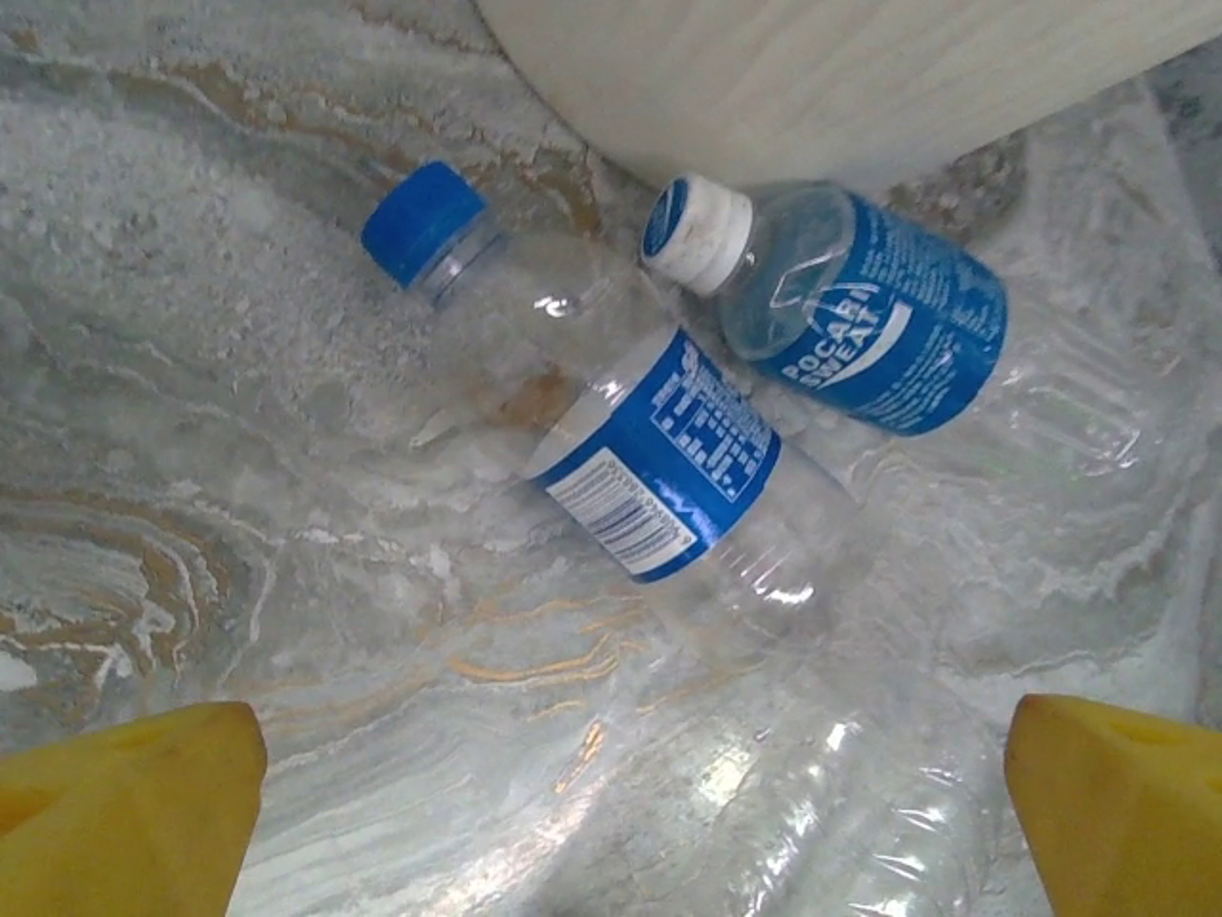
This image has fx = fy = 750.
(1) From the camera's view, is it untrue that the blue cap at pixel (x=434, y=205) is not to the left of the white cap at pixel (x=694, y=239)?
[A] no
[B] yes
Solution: [B] yes
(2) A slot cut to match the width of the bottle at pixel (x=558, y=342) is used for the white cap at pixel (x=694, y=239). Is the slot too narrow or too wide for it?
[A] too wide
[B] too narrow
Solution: [A] too wide
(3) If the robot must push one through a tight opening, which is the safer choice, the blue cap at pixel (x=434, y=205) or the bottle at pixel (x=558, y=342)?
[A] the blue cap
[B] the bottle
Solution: [A] the blue cap
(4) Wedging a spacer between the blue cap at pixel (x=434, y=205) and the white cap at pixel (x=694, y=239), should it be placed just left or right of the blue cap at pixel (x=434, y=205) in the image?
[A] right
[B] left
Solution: [A] right
